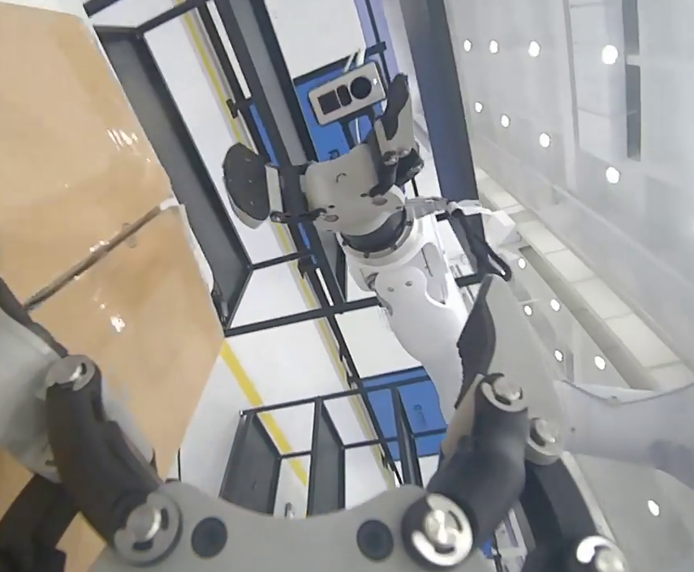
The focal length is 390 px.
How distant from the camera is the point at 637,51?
3.821m

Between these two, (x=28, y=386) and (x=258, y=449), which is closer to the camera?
(x=28, y=386)

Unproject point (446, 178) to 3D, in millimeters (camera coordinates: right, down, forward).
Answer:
(236, -259, 952)

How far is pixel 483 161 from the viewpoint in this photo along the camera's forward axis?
18.481ft

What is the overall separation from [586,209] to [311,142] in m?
5.229

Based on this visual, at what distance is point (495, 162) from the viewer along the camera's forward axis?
220.49 inches

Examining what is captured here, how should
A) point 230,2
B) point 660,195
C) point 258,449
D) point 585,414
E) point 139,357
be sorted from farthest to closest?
point 660,195 > point 258,449 > point 230,2 > point 585,414 > point 139,357

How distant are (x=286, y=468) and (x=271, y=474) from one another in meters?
0.233

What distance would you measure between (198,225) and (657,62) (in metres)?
4.771

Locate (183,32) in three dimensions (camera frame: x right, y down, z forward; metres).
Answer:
(-1.032, -1.630, 2.257)

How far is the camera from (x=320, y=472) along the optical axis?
1515 millimetres

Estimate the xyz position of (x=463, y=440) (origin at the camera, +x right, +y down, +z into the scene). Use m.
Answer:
(0.022, 0.030, 0.080)

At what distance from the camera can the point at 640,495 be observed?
414.4cm

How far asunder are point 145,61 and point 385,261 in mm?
982

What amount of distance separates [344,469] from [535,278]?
455.2cm

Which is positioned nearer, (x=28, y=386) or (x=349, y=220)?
(x=28, y=386)

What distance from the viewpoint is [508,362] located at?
4.11 inches

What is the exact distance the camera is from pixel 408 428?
5.807 ft

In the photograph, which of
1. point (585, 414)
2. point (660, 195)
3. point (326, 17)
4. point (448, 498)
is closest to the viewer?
point (448, 498)

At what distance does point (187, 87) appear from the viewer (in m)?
2.155

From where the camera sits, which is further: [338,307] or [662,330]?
[662,330]

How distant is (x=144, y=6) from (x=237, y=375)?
2.009m

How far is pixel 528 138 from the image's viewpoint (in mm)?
5382
